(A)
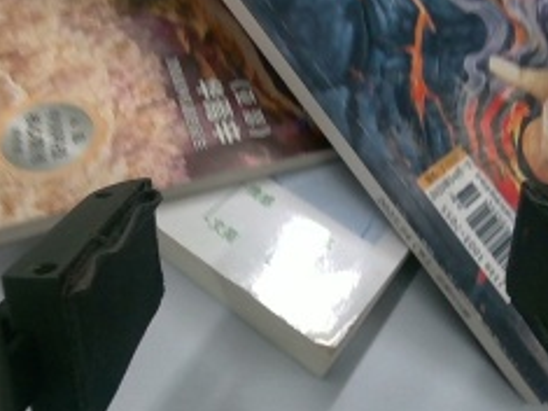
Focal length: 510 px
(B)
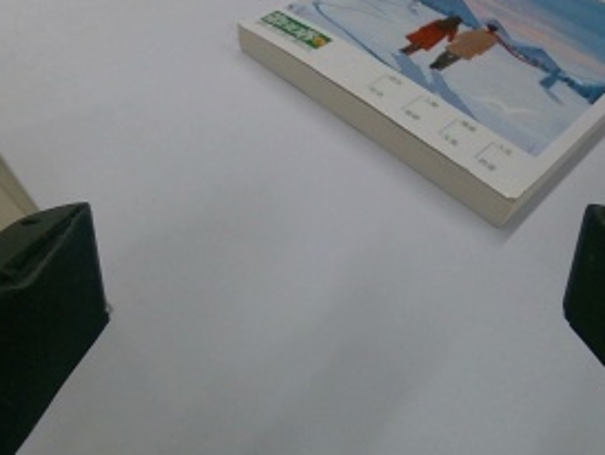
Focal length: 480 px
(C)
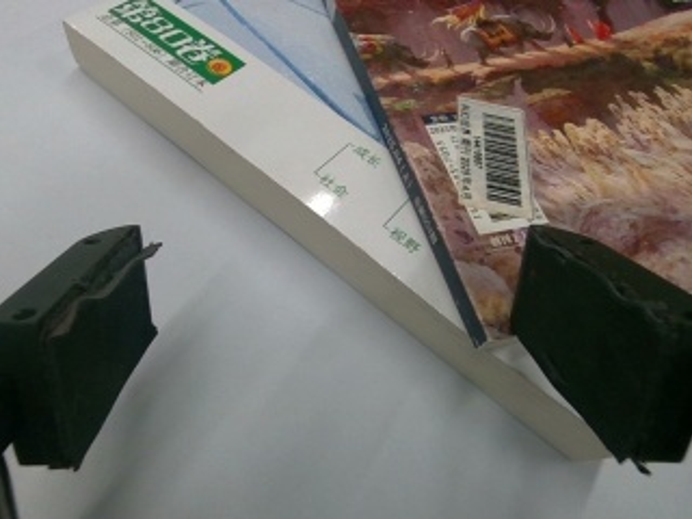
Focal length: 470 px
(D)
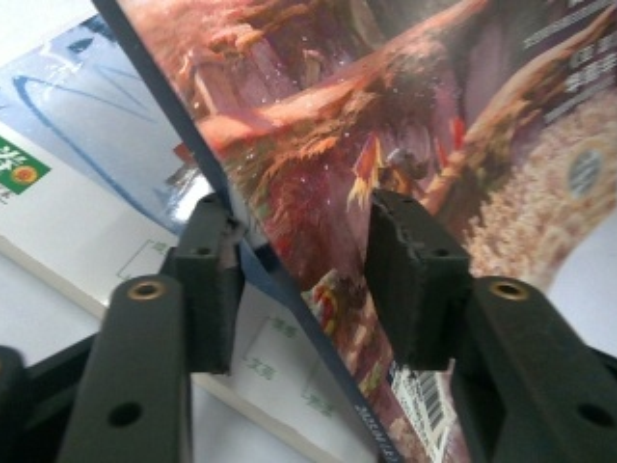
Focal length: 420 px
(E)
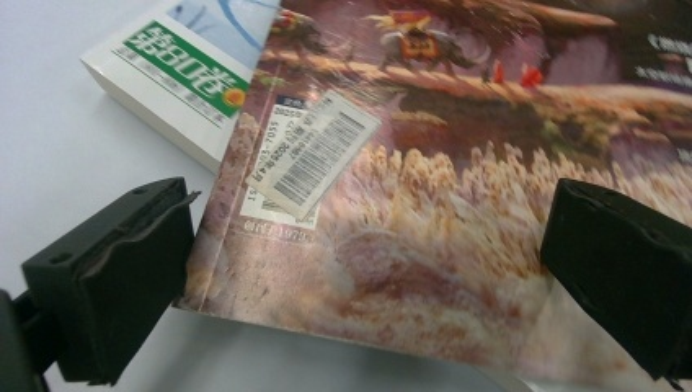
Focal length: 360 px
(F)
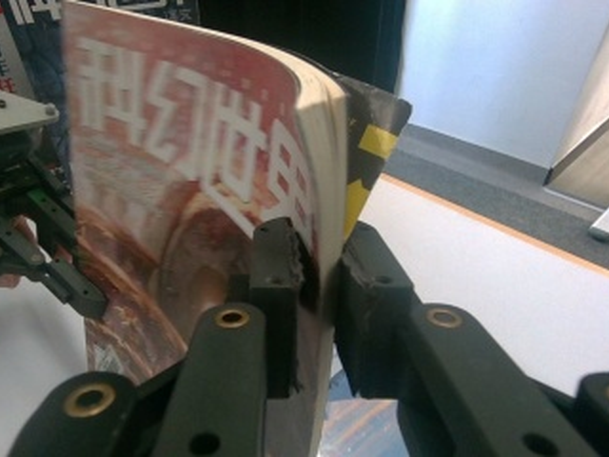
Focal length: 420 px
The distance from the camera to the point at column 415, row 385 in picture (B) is 17.6 centimetres.
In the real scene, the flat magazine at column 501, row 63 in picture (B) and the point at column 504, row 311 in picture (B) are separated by 14.5 centimetres, point to point.
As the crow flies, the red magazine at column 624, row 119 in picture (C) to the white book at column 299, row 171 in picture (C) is 9.9 centimetres.
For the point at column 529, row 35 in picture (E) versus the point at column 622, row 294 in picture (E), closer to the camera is the point at column 622, row 294 in picture (E).
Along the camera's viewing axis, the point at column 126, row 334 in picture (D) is 6.1 centimetres out.
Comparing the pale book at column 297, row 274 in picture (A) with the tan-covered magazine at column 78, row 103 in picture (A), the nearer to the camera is the pale book.
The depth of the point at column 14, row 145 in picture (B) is 24.9 centimetres.
